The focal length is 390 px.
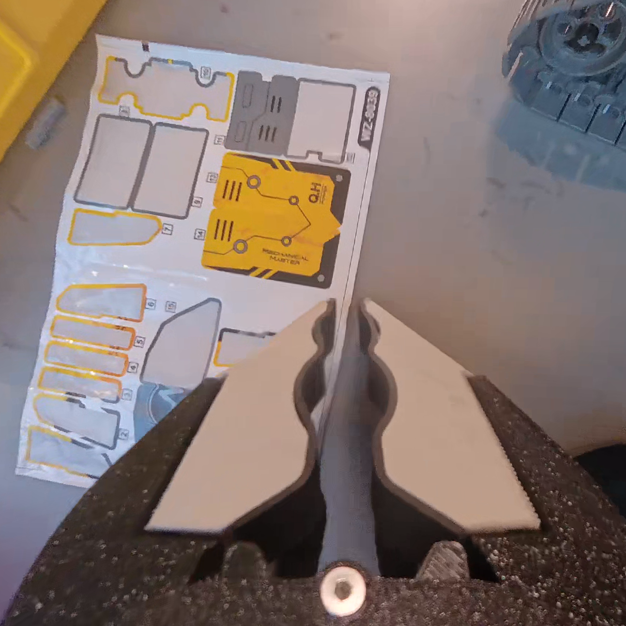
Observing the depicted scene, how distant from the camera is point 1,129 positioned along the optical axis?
0.599 ft

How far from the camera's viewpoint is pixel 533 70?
15.5 cm

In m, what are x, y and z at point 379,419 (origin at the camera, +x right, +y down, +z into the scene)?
(0.028, 0.044, 0.152)

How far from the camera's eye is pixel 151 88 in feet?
0.622

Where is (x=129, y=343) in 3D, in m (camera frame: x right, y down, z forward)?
(-0.076, 0.014, 0.176)

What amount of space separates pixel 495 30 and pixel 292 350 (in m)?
0.163

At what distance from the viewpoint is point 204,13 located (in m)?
0.190

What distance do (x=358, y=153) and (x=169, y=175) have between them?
0.270 ft

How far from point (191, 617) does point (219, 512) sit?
0.018 m

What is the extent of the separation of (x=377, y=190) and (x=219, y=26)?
0.102 meters

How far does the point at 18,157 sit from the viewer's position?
0.196m

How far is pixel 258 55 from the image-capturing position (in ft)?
0.600

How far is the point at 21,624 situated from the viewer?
53 millimetres

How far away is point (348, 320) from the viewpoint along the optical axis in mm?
161

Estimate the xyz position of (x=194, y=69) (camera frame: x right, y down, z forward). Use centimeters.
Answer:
(-4.9, -10.5, 18.7)

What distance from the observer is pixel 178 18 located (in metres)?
0.192
